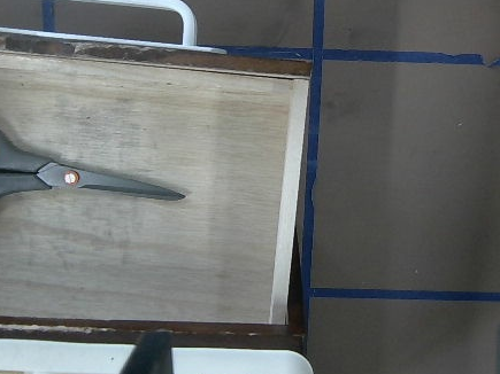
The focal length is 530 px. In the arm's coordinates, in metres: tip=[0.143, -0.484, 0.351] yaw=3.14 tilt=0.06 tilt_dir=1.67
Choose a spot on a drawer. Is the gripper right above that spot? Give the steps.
Drawer: pixel (290, 202)
Going straight down, the gripper lands at: (302, 149)
Offset right in the image ≈ -0.012 m
Offset up in the image ≈ -0.014 m
Image right, in the arm's axes = (cos(yaw), sin(yaw)) = (cos(3.14), sin(3.14)) = (-1.000, 0.002)
Image up, in the arm's axes = (-sin(yaw), cos(yaw)) = (-0.002, -1.000)
Move = offset right × image right + offset up × image up = -0.012 × (-1.000, 0.002) + (-0.014) × (-0.002, -1.000) = (0.012, 0.014) m
Target = tip + move = (0.143, -0.484) + (0.012, 0.014) = (0.155, -0.470) m
Distance to move = √(0.012² + 0.014²) = 0.018 m
Lined up (within 0.02 m)? 0.018 < 0.02, so yes
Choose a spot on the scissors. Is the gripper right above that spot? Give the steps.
Scissors: pixel (23, 178)
Going straight down, the gripper lands at: (302, 149)
Offset right in the image ≈ -0.196 m
Offset up in the image ≈ 0.007 m (measured in the arm's xy plane; from this camera angle, the point appears below the landing spot)
Image right, in the arm's axes = (cos(yaw), sin(yaw)) = (cos(3.14), sin(3.14)) = (-1.000, 0.002)
Image up, in the arm's axes = (-sin(yaw), cos(yaw)) = (-0.002, -1.000)
Move = offset right × image right + offset up × image up = -0.196 × (-1.000, 0.002) + 0.007 × (-0.002, -1.000) = (0.196, -0.007) m
Target = tip + move = (0.143, -0.484) + (0.196, -0.007) = (0.339, -0.491) m
Distance to move = √(0.196² + (-0.007)²) = 0.196 m
Lined up (within 0.02 m)? 0.196 ≥ 0.02, so no
